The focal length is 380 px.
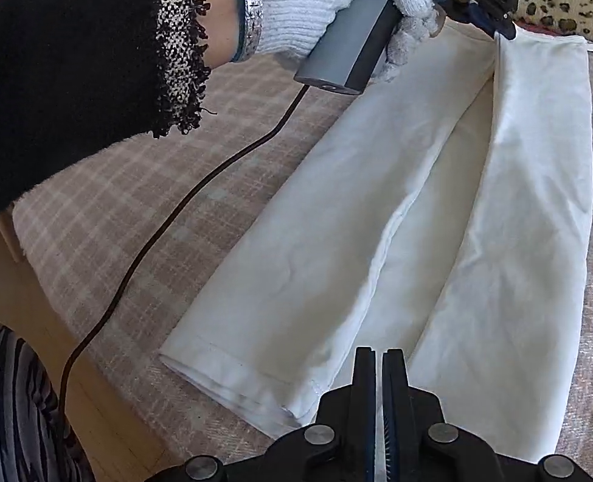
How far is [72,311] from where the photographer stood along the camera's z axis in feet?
0.676

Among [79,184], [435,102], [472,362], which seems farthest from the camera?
[79,184]

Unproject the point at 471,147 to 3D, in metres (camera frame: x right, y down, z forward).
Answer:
(0.107, -0.061, 0.213)

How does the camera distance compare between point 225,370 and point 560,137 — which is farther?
point 560,137

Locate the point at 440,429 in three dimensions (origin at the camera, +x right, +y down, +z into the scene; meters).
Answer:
(0.030, 0.041, 0.070)

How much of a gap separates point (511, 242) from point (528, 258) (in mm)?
12

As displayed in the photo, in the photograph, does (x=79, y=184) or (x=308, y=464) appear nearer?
(x=308, y=464)

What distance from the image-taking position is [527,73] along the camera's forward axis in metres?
0.251

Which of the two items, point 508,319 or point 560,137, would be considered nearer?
point 508,319

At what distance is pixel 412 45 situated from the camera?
20.3 centimetres

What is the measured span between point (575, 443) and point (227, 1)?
0.790ft

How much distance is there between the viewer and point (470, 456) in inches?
2.40

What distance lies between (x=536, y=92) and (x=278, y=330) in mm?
262

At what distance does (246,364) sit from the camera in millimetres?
151

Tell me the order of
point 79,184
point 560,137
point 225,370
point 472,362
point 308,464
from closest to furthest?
point 308,464, point 472,362, point 225,370, point 560,137, point 79,184

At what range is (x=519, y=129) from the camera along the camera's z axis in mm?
213

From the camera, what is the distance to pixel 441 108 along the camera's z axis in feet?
0.804

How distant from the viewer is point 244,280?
181mm

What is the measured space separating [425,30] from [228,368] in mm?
222

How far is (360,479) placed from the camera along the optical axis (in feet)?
0.208

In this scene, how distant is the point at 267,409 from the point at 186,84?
13.6cm

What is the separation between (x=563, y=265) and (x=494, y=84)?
0.176 metres

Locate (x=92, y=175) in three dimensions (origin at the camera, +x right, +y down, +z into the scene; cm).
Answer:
(-19.4, -6.2, 31.2)
